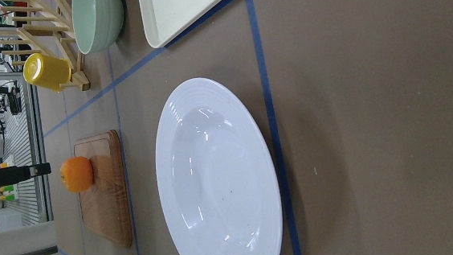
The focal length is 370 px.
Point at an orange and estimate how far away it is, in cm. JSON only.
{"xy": [76, 170], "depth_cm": 76.2}
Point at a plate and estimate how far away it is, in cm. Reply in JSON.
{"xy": [216, 174], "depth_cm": 40.6}
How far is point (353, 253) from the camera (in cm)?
27.7
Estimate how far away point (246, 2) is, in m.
0.350
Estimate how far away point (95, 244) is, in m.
0.856
